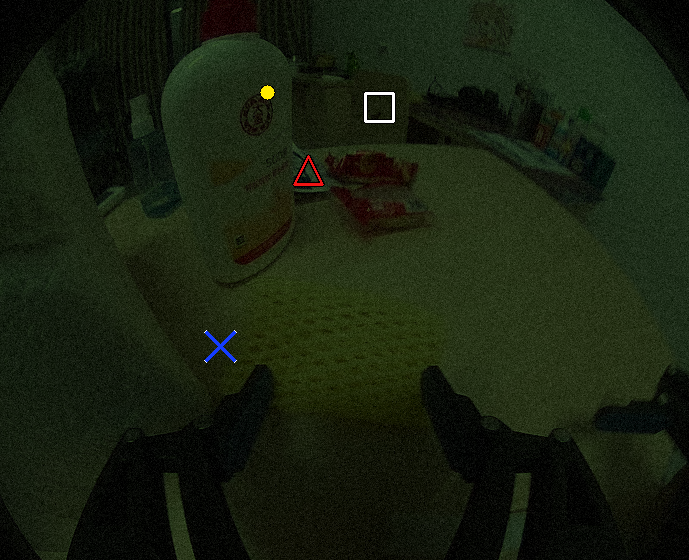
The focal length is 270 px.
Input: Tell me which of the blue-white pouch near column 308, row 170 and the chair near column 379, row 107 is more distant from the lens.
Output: the chair
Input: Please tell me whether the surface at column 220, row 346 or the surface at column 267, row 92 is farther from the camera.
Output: the surface at column 220, row 346
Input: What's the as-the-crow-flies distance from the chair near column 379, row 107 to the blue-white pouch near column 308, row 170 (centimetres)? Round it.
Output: 68 cm
